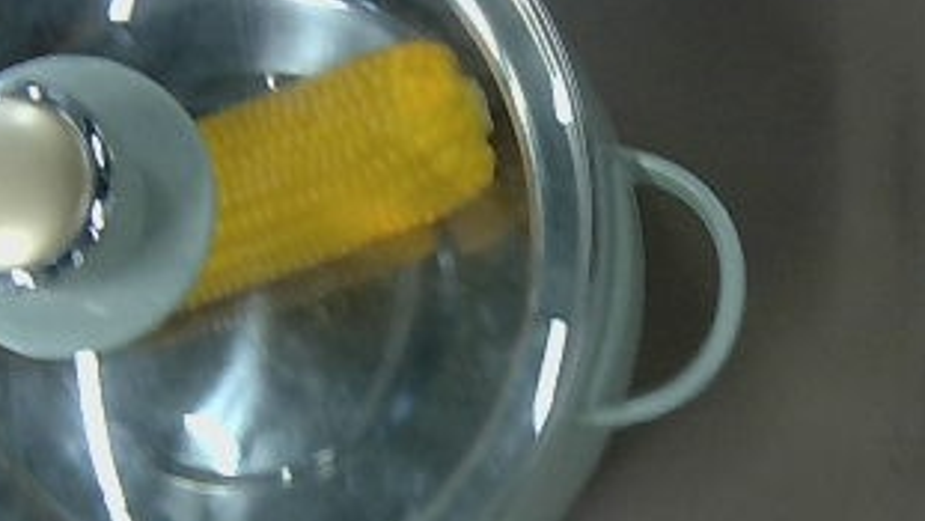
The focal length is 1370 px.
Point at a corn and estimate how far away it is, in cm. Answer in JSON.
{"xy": [352, 171], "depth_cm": 38.0}
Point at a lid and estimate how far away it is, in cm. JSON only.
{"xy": [251, 486], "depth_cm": 42.4}
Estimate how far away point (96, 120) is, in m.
0.289
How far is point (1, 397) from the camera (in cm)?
40.9
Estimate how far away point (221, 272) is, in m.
0.392
